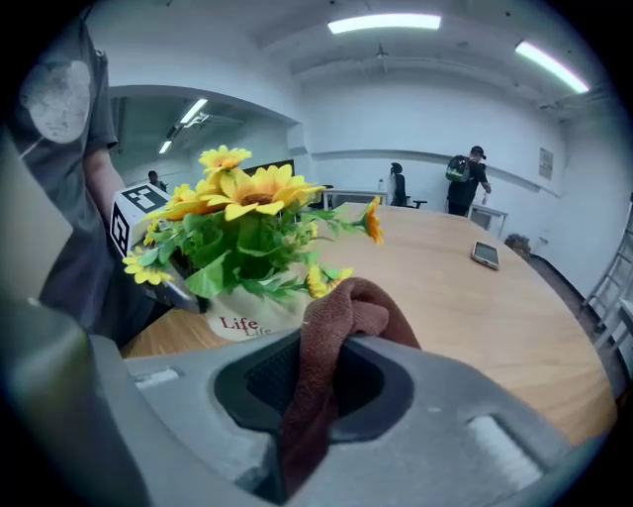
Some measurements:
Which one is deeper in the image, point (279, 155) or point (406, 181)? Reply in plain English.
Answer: Looks like point (279, 155).
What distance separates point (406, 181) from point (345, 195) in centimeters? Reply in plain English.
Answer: Close to 126 centimetres.
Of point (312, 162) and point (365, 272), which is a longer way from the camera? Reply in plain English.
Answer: Point (312, 162) sits farther back.
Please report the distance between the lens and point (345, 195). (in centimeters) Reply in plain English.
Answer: 306 centimetres.
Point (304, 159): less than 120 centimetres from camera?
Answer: Nope
